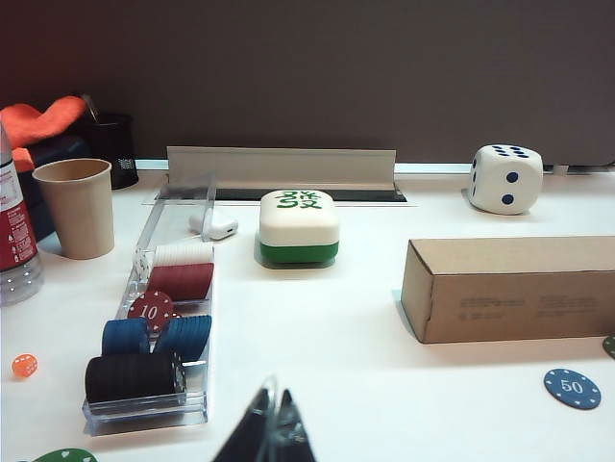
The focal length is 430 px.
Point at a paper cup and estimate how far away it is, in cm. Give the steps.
Pixel: (75, 185)
Endpoints: (71, 159), (75, 258)
Span in the image = √((75 − 71)² + (258 − 159)²) = 99 px
Actual span ≈ 10.8 cm
Depth = focal length × actual span ÷ span in the image = 430 × 10.8 ÷ 99 = 46.9 cm
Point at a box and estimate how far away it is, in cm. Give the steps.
Pixel: (503, 288)
Endpoints: (507, 237), (509, 339)
Span in the image = √((509 − 507)² + (339 − 237)²) = 102 px
Actual span ≈ 8.9 cm
Depth = focal length × actual span ÷ span in the image = 430 × 8.9 ÷ 102 = 37.5 cm
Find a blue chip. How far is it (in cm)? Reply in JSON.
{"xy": [569, 387], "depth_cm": 32.7}
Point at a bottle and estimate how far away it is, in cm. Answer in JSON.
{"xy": [20, 259], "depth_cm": 39.3}
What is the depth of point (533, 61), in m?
0.688
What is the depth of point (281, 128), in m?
0.713
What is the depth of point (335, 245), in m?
0.464
